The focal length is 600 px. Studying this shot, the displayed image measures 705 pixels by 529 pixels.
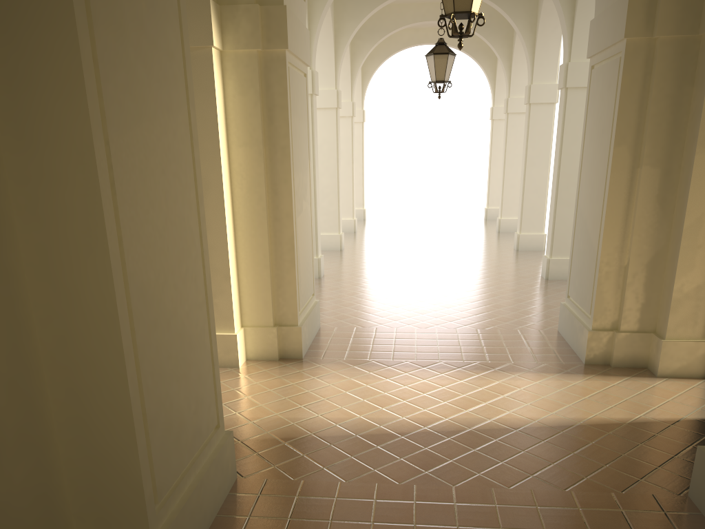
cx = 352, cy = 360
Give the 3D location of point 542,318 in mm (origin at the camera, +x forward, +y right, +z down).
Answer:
(9421, 2964, -659)

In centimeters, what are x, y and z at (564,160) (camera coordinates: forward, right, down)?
(1151, 404, -383)

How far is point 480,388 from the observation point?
21.9ft

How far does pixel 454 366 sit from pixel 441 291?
4.21 m

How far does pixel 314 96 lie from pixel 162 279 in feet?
31.0

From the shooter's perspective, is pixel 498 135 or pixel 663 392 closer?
pixel 663 392

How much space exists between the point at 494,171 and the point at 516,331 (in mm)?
15522

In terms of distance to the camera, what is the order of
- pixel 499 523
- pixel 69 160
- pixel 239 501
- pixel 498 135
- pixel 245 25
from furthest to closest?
pixel 498 135, pixel 245 25, pixel 239 501, pixel 499 523, pixel 69 160

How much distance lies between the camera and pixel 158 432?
348cm

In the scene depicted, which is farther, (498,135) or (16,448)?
(498,135)

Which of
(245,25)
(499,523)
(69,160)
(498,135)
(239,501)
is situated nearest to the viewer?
(69,160)

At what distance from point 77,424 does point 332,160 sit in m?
13.6

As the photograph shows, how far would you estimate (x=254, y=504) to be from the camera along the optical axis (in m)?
4.53

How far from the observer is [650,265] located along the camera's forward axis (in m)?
6.88

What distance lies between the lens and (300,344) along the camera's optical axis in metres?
7.68

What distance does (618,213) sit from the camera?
6828 millimetres

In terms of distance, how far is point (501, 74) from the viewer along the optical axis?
21.2 metres

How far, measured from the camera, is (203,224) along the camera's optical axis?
4.16 m

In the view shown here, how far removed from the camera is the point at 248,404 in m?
6.35

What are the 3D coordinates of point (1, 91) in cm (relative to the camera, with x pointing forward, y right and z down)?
(270, -157, -120)

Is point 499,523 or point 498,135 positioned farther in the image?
point 498,135

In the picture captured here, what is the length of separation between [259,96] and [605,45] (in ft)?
13.0

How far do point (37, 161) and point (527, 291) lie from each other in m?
9.68
